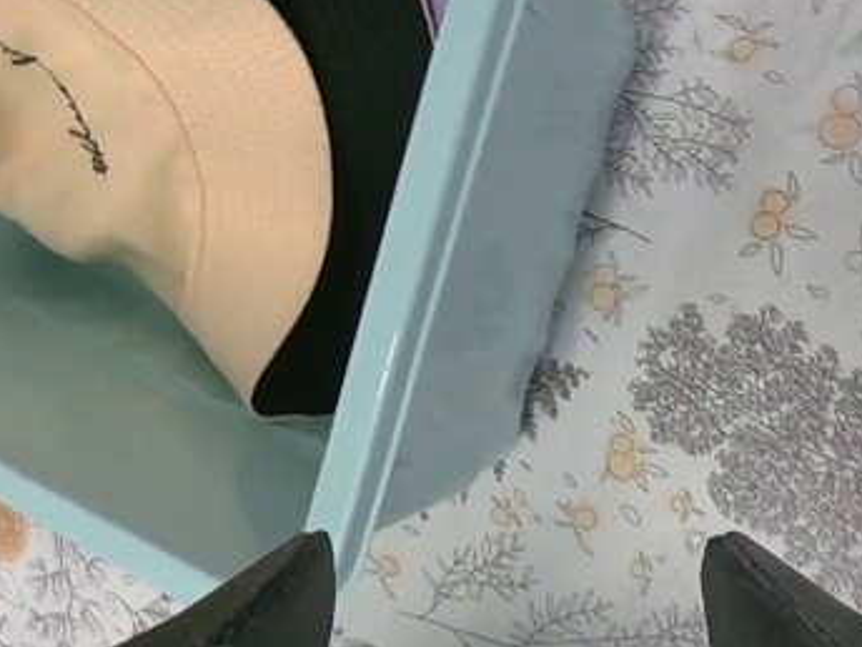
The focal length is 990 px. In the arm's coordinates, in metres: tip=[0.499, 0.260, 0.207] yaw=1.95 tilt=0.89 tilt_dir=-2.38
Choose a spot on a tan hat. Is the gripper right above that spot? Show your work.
Tan hat: at (139, 121)
Going straight down, the gripper lands at: (770, 444)
Gap right in the image ≈ -0.216 m
Gap up in the image ≈ 0.115 m
Image right, in the arm's axes = (cos(yaw), sin(yaw)) = (cos(1.95), sin(1.95)) = (-0.370, 0.929)
Image up, in the arm's axes = (-sin(yaw), cos(yaw)) = (-0.929, -0.370)
Move = gap right × image right + gap up × image up = -0.216 × (-0.370, 0.929) + 0.115 × (-0.929, -0.370) = (-0.027, -0.243) m
Goal = tip + move = (0.499, 0.260) + (-0.027, -0.243) = (0.472, 0.017) m
Distance to move = √((-0.027)² + (-0.243)²) = 0.244 m
Lined up (within 0.02 m)? 0.244 ≥ 0.02, so no
